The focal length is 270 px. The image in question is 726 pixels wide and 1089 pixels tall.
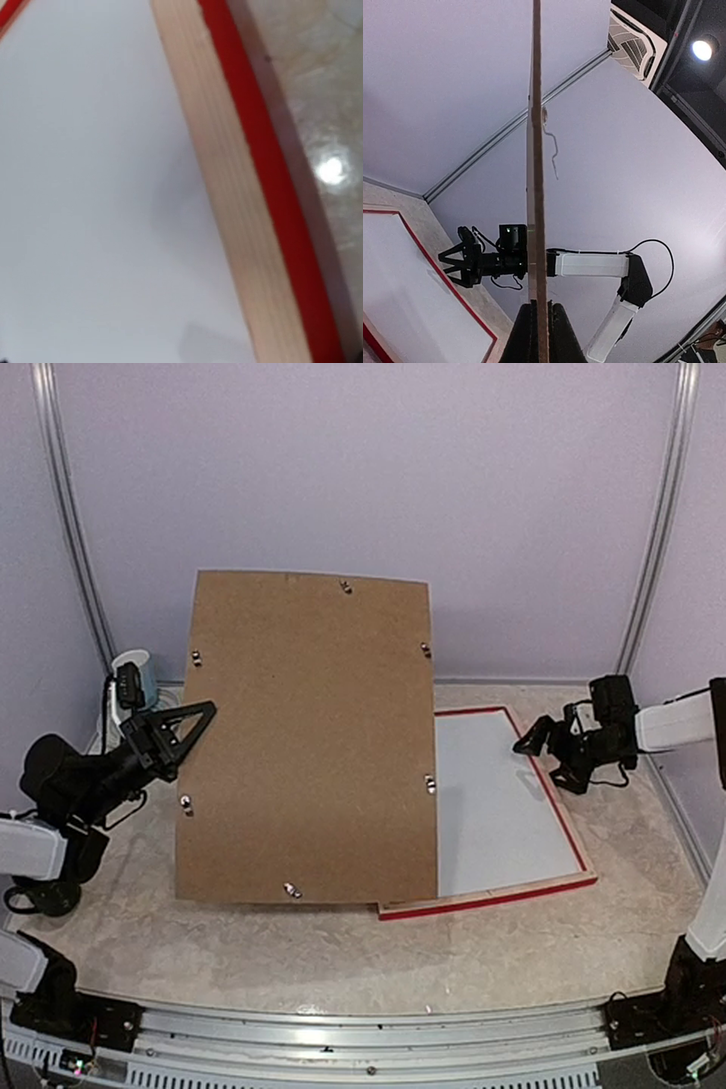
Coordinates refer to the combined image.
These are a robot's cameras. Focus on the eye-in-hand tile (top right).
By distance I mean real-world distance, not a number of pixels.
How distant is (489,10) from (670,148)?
2.491 feet

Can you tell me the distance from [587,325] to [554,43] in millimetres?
930

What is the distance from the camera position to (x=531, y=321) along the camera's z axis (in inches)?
3.03

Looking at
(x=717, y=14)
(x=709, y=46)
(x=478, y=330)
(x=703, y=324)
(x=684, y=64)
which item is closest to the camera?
(x=478, y=330)

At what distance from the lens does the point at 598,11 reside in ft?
2.51

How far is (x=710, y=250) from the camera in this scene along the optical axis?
2.640 ft

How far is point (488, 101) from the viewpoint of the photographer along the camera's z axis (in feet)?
2.56

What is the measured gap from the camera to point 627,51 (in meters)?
2.45

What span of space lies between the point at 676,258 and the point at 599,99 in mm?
651

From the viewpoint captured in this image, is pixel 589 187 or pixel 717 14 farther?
pixel 717 14

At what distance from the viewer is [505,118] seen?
36.95 inches

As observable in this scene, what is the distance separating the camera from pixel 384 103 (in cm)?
50.1

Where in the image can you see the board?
[535, 151]

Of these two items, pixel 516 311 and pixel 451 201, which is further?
pixel 451 201

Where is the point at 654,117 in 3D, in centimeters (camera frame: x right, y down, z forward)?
(42.0, -24.3, 94.1)

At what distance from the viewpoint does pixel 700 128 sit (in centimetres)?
265.4

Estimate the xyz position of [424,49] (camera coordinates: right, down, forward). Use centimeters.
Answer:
(-24.7, -27.4, 46.9)

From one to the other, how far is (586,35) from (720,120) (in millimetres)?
2604
